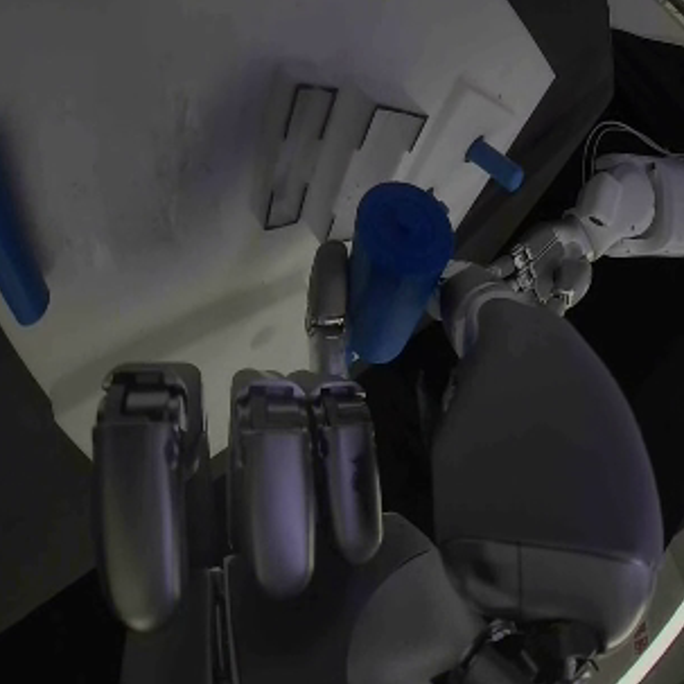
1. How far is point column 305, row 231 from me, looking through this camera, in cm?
17.2 cm
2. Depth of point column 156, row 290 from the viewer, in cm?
12.5 cm
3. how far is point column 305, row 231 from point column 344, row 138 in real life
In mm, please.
62 mm
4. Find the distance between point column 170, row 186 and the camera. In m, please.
0.097 m
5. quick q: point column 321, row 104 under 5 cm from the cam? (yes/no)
no
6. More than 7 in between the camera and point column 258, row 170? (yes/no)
no
